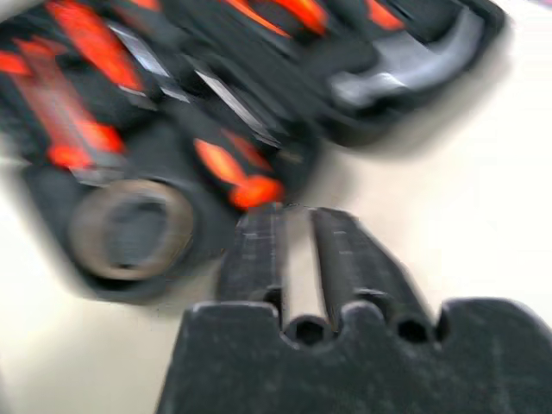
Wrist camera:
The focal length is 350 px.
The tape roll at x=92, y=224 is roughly 2.4 inches across.
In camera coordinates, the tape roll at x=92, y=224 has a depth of 6.5 inches.
